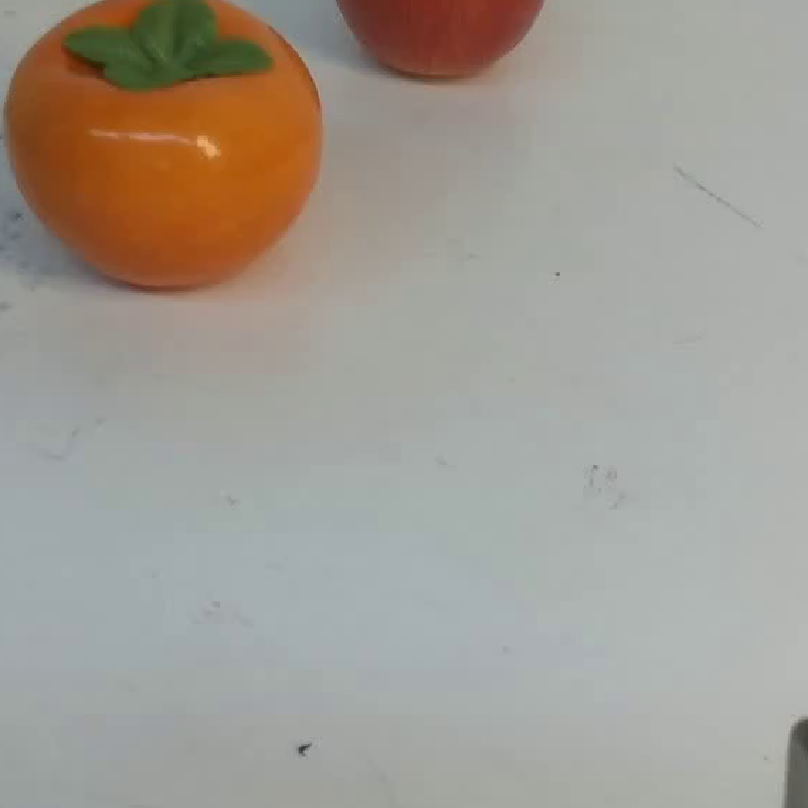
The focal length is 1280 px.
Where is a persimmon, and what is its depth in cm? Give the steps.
Location: (162, 152)
Edge pixels: (56, 24), (275, 242)
Size in pixels = √((275 − 56)² + (242 − 24)²) = 309 px
True size ≈ 8.1 cm
Distance = focal length × true size ÷ size in pixels = 1280 × 8.1 ÷ 309 = 33.6 cm
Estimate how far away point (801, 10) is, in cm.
54.5
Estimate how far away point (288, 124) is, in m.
0.338
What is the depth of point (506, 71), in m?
0.479
